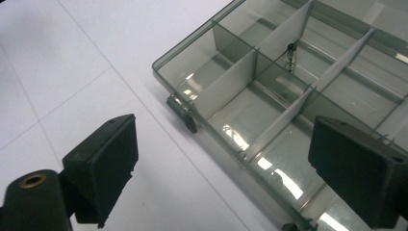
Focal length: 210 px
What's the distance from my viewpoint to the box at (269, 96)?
Roughly 177 millimeters
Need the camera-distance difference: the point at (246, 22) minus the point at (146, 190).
Roughly 52 millimeters
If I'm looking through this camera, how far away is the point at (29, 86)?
Roughly 234 millimeters
